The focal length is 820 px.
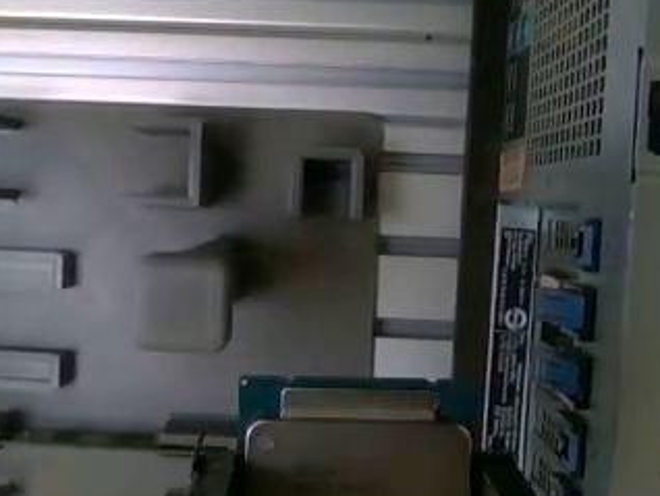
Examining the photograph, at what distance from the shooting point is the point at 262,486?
0.16 meters

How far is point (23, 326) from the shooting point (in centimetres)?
38.3

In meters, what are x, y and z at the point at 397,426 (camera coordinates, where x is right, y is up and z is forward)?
(0.013, -0.034, 0.157)

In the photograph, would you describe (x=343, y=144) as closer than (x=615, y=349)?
No

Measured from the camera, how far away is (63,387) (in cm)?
38.5

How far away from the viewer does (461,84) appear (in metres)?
0.39

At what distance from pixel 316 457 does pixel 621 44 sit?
5.85 inches

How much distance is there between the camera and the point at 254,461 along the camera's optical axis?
157mm

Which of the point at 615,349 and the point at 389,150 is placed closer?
the point at 615,349

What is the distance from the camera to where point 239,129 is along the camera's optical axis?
1.255ft

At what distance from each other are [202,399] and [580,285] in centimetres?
20.3

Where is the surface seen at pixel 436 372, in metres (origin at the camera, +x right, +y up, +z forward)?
(0.051, -0.059, 0.395)

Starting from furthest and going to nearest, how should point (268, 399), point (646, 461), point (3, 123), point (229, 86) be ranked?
point (229, 86), point (3, 123), point (646, 461), point (268, 399)

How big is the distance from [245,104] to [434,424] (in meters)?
0.26

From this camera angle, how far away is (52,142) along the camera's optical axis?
1.247ft

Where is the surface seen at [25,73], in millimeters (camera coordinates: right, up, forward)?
(-145, 83, 384)

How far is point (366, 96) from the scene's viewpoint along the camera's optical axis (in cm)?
38.7

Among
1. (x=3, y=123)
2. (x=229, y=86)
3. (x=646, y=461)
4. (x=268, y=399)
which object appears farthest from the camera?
(x=229, y=86)

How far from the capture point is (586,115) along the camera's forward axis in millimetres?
259

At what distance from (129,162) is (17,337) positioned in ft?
0.32

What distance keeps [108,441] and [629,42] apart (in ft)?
0.93

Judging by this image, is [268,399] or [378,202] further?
[378,202]

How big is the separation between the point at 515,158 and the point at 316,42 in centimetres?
11.0
